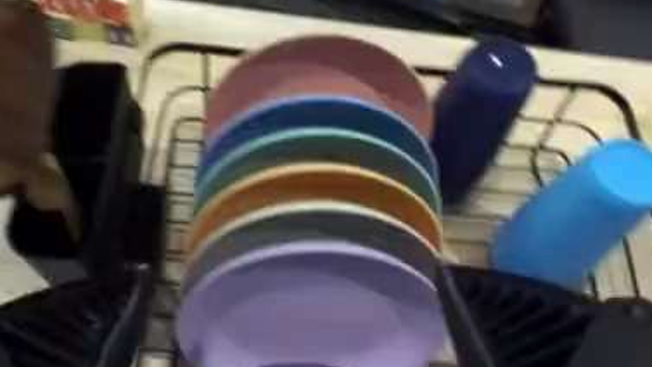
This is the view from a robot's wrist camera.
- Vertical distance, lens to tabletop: 48.2 centimeters
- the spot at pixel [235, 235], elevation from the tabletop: 14.9 centimeters
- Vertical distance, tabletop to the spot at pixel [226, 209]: 14.0 centimeters
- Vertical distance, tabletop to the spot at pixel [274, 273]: 11.9 centimeters
